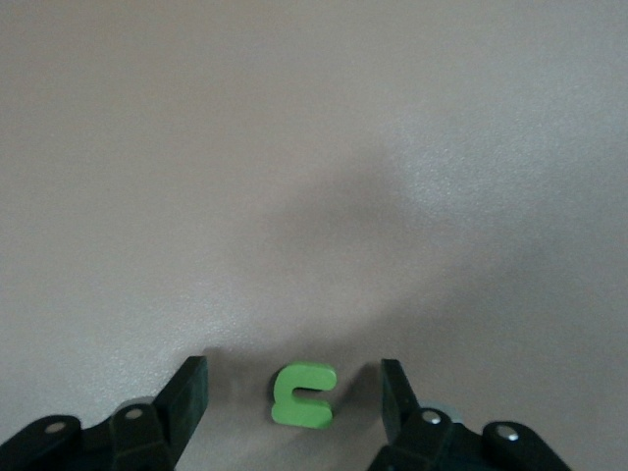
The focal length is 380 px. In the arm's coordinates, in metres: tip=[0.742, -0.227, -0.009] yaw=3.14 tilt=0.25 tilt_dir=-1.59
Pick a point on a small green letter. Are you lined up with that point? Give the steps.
Small green letter: pixel (290, 409)
Where the gripper would land: (293, 383)
Offset right in the picture ≈ -0.001 m
Offset up in the picture ≈ -0.008 m
Picture right, in the arm's axes = (cos(yaw), sin(yaw)) = (cos(3.14), sin(3.14)) = (-1.000, 0.002)
Picture up, in the arm's axes = (-sin(yaw), cos(yaw)) = (-0.002, -1.000)
Move = offset right × picture right + offset up × picture up = -0.001 × (-1.000, 0.002) + (-0.008) × (-0.002, -1.000) = (0.001, 0.008) m
New position = tip + move = (0.742, -0.227) + (0.001, 0.008) = (0.743, -0.219) m
Length of the move = √(0.001² + 0.008²) = 0.008 m
Lined up (within 0.02 m)? 0.008 < 0.02, so yes
